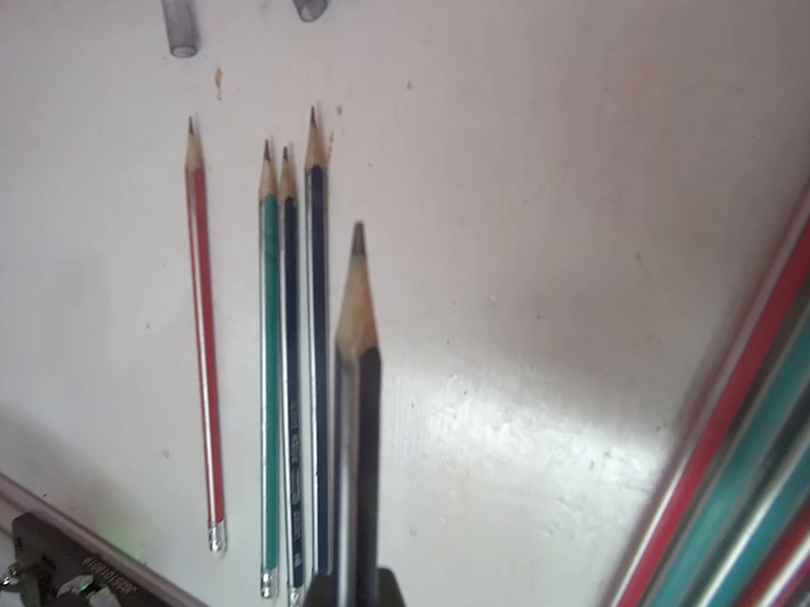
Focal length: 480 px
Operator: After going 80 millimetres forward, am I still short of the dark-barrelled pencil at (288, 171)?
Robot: yes
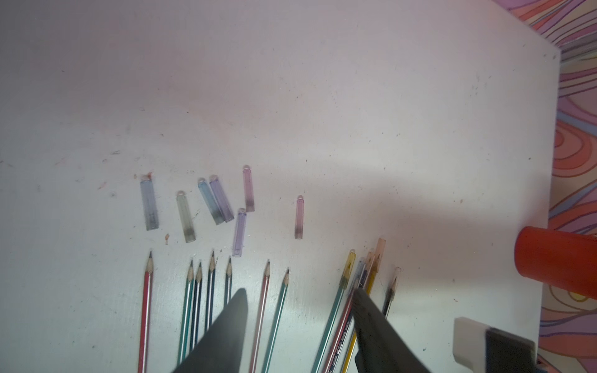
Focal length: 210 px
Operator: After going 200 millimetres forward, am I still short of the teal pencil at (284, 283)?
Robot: no
